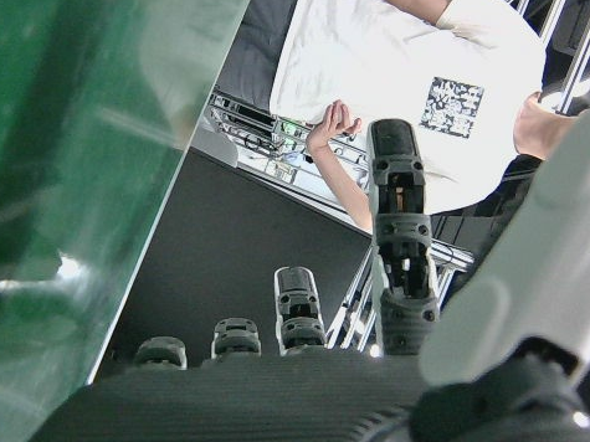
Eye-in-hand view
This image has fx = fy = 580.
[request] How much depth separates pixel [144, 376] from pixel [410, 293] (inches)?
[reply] 3.5
